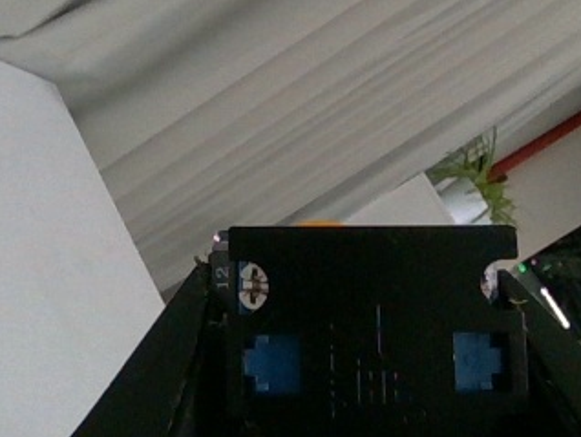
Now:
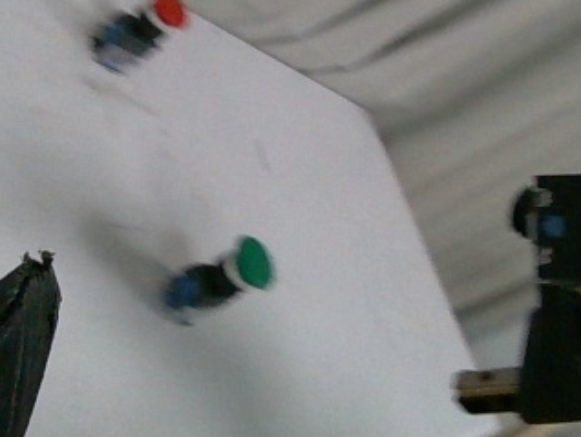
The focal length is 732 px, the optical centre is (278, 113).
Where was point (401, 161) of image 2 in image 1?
[97, 133]
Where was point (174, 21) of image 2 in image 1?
out of view
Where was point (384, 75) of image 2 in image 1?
[60, 43]
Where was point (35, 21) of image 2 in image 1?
out of view
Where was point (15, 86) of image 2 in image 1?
out of view
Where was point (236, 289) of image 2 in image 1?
out of view
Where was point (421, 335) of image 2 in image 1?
[116, 322]
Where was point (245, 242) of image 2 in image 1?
out of view
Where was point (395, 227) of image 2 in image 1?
[86, 209]
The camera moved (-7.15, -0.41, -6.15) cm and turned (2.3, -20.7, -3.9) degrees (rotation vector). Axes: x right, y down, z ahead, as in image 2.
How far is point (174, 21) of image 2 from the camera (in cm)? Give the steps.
Match in image 1: out of view, so can't triangulate
Depth by eye ≈ 57.2 cm
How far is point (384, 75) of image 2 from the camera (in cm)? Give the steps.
Match in image 1: (60, 43)
Lens distortion: small
With the camera's turn undone = (60, 43) rotated by (-2.3, 20.7, 3.9) degrees = (335, 70)
Shift in x = 335 - 384 = -49 px
Pixels from centre = 335 - 278 = 57 px
Depth = (focal length × move right - pixels from centre × move ahead) / shift = (732 × (-7.15) - 57 × (-6.15)) / (-49) = (-5233.8 - (-350.55)) / (-49) = -4883.25 / (-49) = 99.7 cm
